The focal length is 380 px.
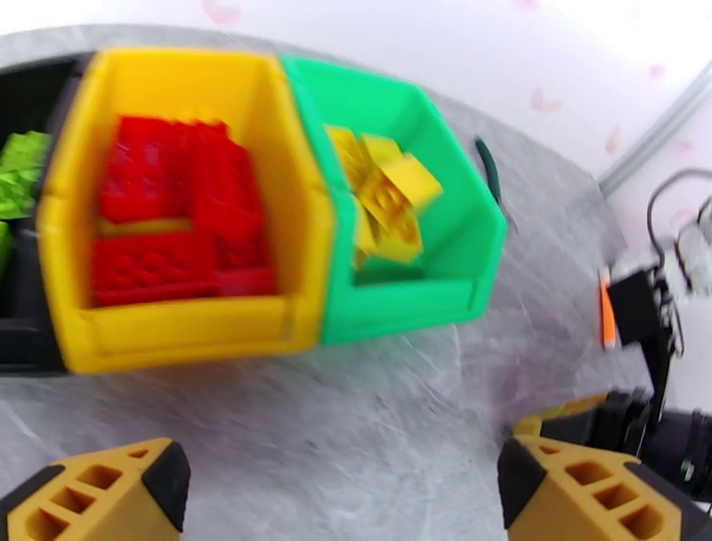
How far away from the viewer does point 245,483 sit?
0.159 meters

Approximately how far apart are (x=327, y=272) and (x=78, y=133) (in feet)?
0.441

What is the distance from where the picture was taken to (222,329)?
0.153m

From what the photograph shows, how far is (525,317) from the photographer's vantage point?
0.303 metres

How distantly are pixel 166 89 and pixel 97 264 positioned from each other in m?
0.120

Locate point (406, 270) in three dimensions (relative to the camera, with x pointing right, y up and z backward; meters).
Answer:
(0.043, 0.006, -0.263)

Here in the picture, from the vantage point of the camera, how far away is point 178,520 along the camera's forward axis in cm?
7.8

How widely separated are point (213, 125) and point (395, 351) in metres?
0.194

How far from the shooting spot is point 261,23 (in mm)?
345

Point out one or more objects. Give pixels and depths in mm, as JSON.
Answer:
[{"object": "yellow bin", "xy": [187, 333], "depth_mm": 145}]

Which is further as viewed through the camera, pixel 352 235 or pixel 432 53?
pixel 432 53

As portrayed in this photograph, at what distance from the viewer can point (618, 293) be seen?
0.172m

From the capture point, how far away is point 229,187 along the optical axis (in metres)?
0.181

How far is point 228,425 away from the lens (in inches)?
6.70

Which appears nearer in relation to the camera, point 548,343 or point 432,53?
point 548,343

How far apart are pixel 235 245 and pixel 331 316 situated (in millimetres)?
65

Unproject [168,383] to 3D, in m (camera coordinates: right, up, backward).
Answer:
(-0.089, -0.052, -0.167)

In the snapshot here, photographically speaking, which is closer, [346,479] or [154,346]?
[154,346]
